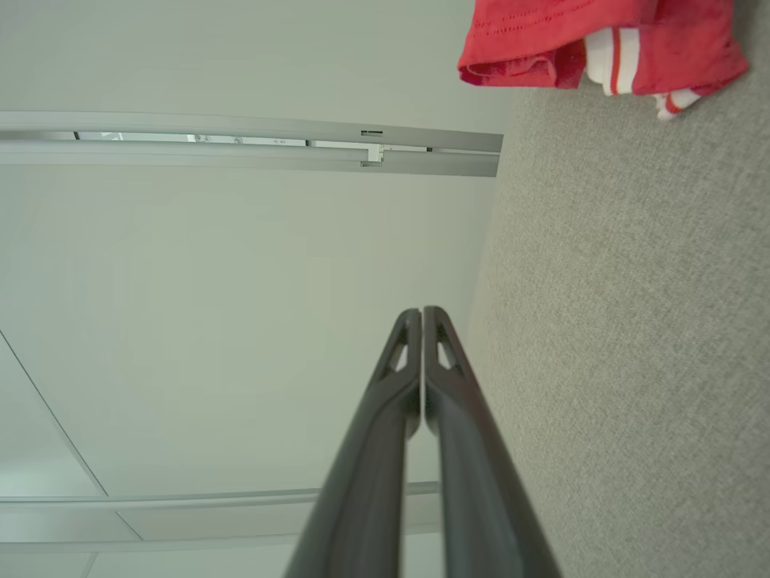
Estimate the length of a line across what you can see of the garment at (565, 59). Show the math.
Real span ≈ 12.5 cm
Edge pixels: (459, 59), (744, 59)
Span in pixels = 744 - 459 = 285 px
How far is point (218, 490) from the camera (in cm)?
106.7
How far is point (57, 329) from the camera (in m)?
0.73
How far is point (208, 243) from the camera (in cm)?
68.3
